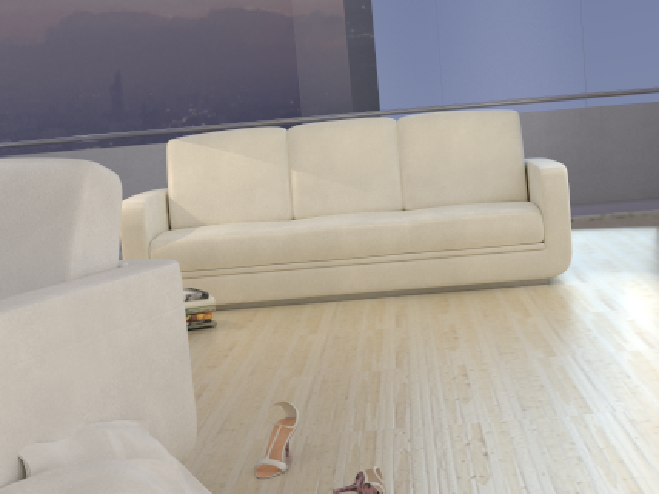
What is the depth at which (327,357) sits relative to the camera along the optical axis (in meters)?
5.10

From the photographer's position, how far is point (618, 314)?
550cm

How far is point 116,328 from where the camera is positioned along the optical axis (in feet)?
10.0

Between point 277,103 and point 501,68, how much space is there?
22.1 feet

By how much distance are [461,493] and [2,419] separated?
110 cm

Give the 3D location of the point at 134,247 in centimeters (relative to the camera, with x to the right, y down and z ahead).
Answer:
(-94, 0, 661)

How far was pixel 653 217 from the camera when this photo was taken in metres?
9.42

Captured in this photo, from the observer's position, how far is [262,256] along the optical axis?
21.6 ft

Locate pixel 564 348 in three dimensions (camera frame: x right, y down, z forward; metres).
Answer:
(0.84, 0.36, 4.86)

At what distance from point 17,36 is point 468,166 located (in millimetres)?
8222

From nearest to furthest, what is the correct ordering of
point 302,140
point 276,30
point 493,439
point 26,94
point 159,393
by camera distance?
point 159,393
point 493,439
point 302,140
point 26,94
point 276,30

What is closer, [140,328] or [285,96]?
[140,328]

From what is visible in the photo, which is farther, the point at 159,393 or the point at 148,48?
the point at 148,48

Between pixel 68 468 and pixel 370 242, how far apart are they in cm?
394

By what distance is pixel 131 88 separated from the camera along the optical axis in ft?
48.9

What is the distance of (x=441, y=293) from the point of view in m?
6.58

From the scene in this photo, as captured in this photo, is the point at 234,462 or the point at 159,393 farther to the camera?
the point at 234,462

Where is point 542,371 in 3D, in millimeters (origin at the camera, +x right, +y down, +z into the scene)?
(706, 413, 4488)

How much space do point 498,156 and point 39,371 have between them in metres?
4.58

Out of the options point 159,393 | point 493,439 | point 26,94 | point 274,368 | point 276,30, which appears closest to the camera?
point 159,393

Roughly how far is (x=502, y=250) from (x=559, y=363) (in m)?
1.97

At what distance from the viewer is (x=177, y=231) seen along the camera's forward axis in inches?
270

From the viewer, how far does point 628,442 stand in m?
3.48
